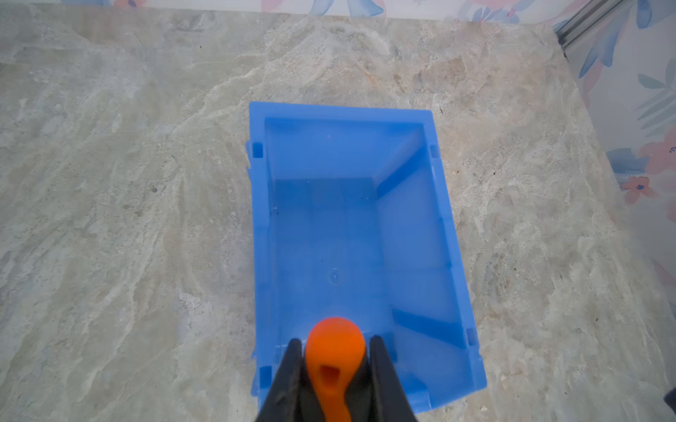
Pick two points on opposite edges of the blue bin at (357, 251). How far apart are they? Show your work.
Actual span ~ 15.0 cm
Edges: (254, 259), (460, 255)
Apparent span = sqrt((460 - 254)**2 + (259 - 255)**2) = 206 px
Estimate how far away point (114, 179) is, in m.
0.244
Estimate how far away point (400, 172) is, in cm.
23.9
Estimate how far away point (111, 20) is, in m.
0.278
